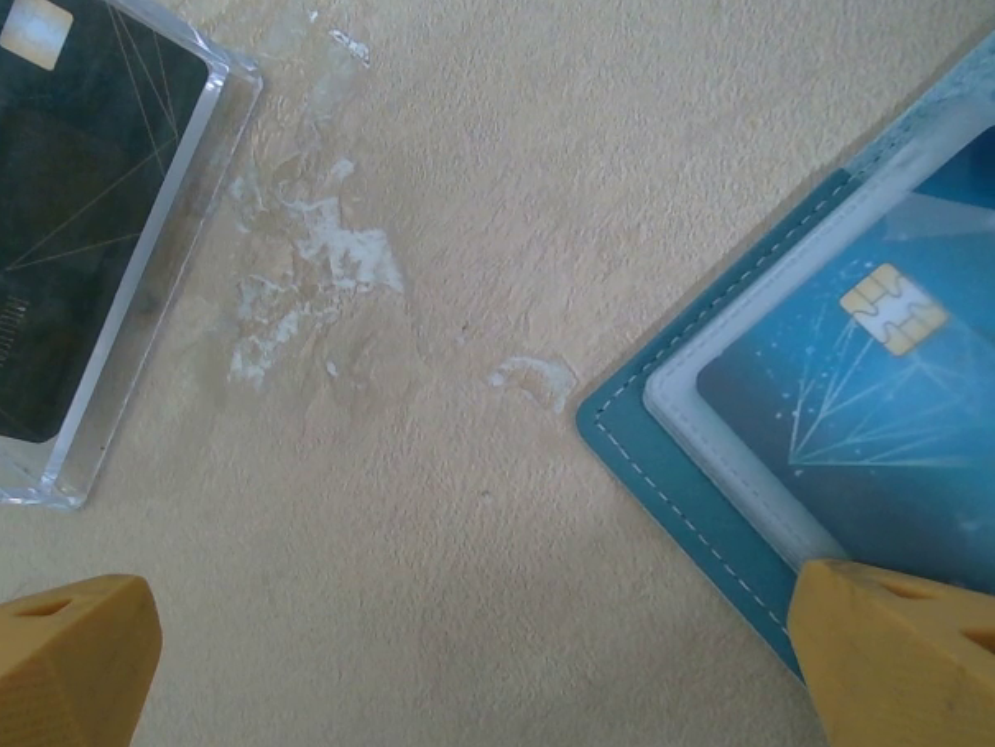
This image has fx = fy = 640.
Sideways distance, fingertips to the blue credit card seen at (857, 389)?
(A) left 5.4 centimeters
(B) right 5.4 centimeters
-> (B) right 5.4 centimeters
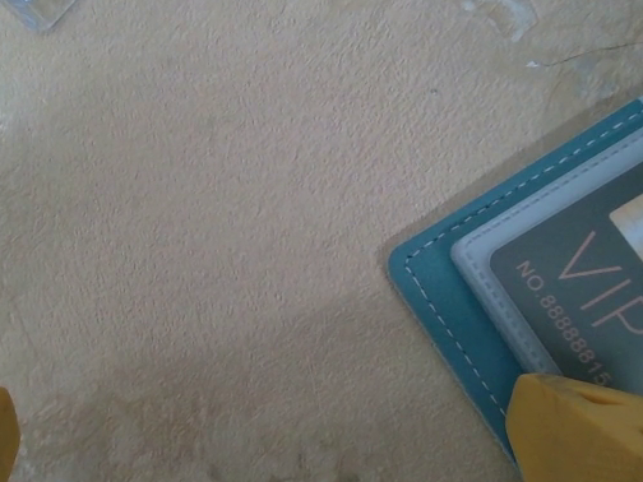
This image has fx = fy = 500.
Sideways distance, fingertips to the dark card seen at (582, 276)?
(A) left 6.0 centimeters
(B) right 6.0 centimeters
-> (B) right 6.0 centimeters
